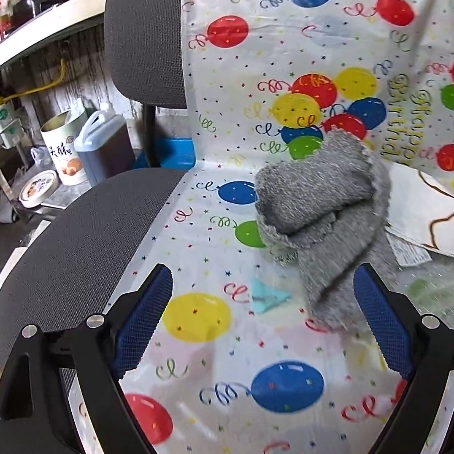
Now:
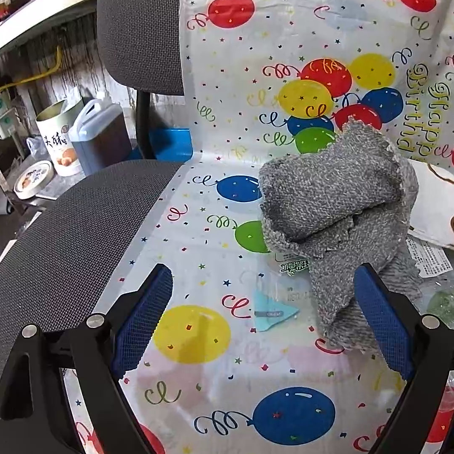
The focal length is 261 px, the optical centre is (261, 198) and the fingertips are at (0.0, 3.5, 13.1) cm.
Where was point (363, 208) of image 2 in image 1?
[343, 204]
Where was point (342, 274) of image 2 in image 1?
[325, 260]
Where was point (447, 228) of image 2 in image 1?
[425, 229]
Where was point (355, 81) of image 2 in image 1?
[340, 93]
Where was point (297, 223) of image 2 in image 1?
[287, 218]
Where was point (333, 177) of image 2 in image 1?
[317, 178]
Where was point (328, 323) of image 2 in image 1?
[314, 302]
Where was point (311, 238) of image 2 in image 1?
[300, 232]
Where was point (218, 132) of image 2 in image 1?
[218, 142]
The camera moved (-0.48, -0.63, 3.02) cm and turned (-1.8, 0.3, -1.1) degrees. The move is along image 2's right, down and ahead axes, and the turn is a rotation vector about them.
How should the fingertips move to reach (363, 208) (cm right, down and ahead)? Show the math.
Same point in image 1: (343, 204)
Lens distortion: too large to triangulate
Depth ~ 15.4 cm
Right of the camera ~ 6.4 cm
Down from the camera ~ 0.6 cm
Offset = (right, down, depth) - fingertips = (6.4, 0.6, 15.4) - (0.0, 3.5, 13.1) = (6.4, -2.9, 2.3) cm
Is that point where the fingertips would close? no
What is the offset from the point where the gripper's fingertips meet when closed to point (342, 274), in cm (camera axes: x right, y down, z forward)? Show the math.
Same point in image 1: (325, 260)
Lens distortion: too large to triangulate
Depth ~ 14.2 cm
Right of the camera ~ 4.7 cm
Down from the camera ~ 4.4 cm
Offset = (right, down, depth) - fingertips = (4.7, 4.4, 14.2) - (0.0, 3.5, 13.1) = (4.7, 0.9, 1.1) cm
Is that point where the fingertips would close? maybe
